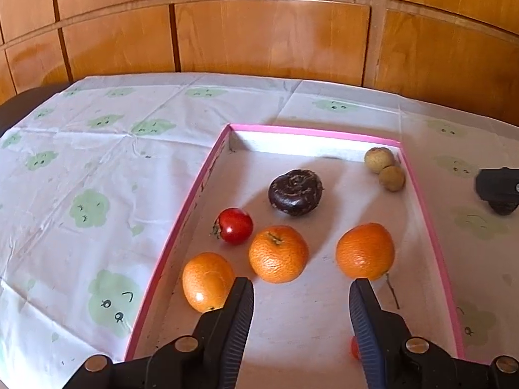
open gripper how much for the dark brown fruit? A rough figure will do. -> 4 cm
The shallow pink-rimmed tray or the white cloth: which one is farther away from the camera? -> the white cloth
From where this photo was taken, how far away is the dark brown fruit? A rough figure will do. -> 24 cm
